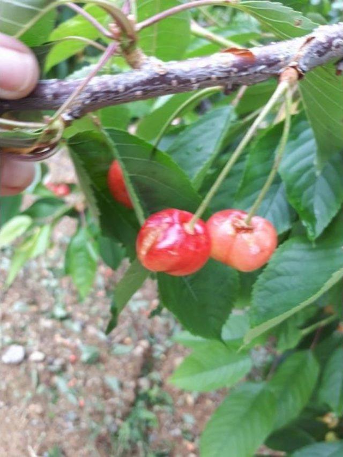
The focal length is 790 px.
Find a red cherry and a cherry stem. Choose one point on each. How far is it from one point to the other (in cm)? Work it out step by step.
Red cherry: pixel (173, 243), depth ≈ 24.5 cm
Cherry stem: pixel (239, 149), depth ≈ 24.3 cm
Gap across the image ≈ 3.5 cm
Depth gap = 24.5 − 24.3 = 0.2 cm
Distance = √(gap across the image² + depth gap²) = √(3.5² + 0.2²) = 3.5 cm
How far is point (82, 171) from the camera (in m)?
0.289
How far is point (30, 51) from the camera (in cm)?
25.2
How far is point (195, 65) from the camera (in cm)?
24.1
